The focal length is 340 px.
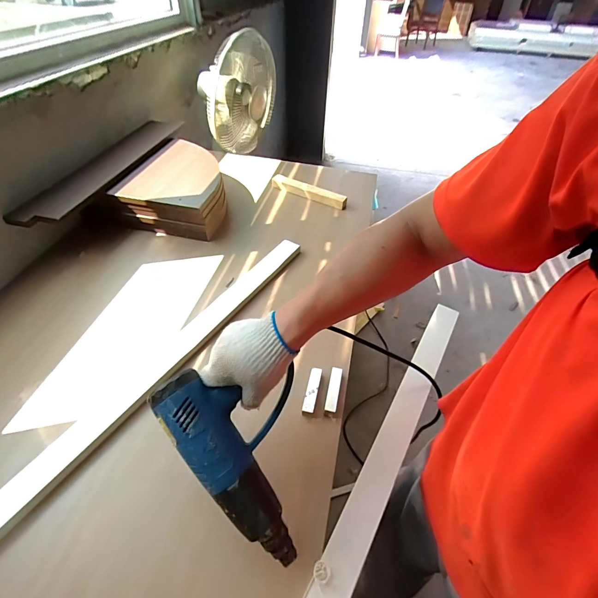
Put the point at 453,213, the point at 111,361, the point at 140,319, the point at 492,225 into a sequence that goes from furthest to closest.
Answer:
1. the point at 140,319
2. the point at 111,361
3. the point at 453,213
4. the point at 492,225

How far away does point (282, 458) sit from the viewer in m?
0.545

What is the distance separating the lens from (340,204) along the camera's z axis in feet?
3.485

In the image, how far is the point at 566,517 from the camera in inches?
9.17

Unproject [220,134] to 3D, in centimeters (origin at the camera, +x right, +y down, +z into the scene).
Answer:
(-29.9, -62.7, 130.6)

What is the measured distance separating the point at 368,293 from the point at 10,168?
0.869 meters

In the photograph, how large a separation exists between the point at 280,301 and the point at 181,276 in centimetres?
25.6

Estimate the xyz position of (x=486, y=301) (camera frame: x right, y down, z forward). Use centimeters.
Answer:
(100.9, 1.1, 183.8)

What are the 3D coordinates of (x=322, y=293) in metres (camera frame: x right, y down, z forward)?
(0.029, -0.007, 0.416)

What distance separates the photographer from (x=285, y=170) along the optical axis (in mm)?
1276

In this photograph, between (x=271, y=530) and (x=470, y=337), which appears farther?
(x=470, y=337)

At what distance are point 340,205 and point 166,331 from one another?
0.646 meters

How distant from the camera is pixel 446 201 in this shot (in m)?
0.349

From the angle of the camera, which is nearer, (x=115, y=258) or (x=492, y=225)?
(x=492, y=225)

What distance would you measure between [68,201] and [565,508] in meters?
1.123

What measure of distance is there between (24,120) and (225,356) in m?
0.817

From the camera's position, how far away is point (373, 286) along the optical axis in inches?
16.53

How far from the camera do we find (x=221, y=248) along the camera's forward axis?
89.8cm

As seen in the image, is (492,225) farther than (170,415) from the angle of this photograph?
No

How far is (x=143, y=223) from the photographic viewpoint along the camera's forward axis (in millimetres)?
931

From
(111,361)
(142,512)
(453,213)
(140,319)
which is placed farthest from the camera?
(140,319)

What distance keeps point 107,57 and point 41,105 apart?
1.069 feet

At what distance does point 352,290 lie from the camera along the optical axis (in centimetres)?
41.8
